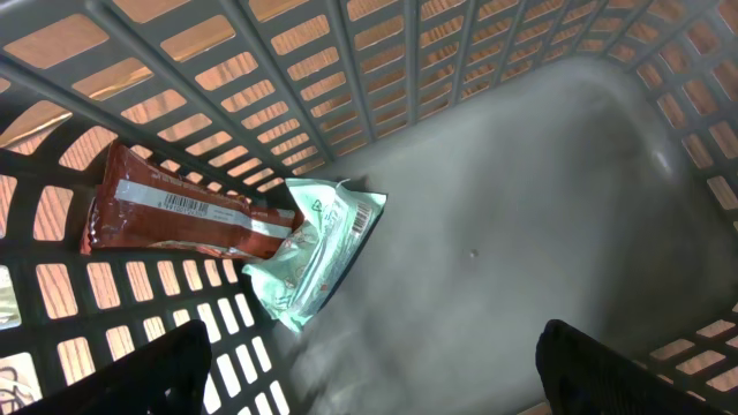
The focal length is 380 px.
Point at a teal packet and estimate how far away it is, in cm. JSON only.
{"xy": [295, 277], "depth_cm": 26.9}
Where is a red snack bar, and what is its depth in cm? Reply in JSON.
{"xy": [155, 211], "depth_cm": 18.9}
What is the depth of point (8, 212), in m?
0.14
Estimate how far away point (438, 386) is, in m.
0.29
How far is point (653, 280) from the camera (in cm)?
28.6
